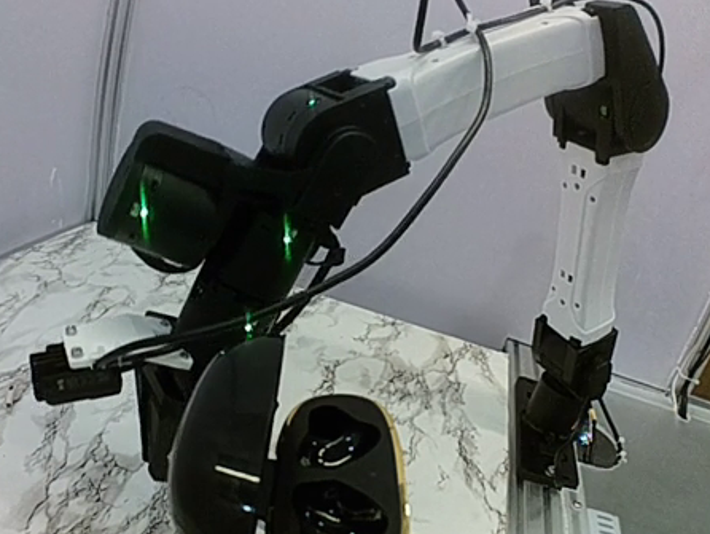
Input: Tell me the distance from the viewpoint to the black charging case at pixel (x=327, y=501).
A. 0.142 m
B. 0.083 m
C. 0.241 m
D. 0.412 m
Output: B.
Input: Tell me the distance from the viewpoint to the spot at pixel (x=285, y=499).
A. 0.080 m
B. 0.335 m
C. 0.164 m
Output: A.
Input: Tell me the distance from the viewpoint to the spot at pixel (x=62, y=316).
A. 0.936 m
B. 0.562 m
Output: B.
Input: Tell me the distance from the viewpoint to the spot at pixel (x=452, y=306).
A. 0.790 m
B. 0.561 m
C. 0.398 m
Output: A.
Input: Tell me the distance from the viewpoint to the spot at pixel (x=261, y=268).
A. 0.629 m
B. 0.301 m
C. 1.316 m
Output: B.
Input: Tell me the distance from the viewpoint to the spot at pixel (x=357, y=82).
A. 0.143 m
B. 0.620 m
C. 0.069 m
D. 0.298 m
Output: D.
